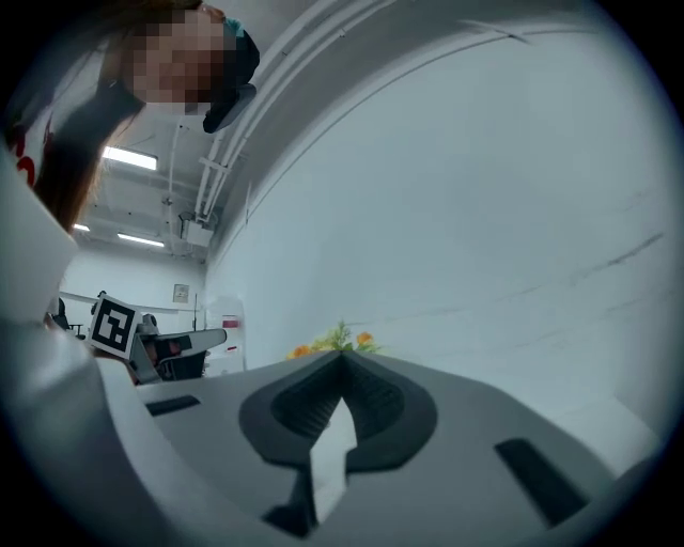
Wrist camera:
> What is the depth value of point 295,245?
around 760 mm
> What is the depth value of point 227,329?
around 1045 mm
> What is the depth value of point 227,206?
around 2413 mm
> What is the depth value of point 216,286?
around 2190 mm
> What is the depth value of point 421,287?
around 371 mm
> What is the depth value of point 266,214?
around 1096 mm
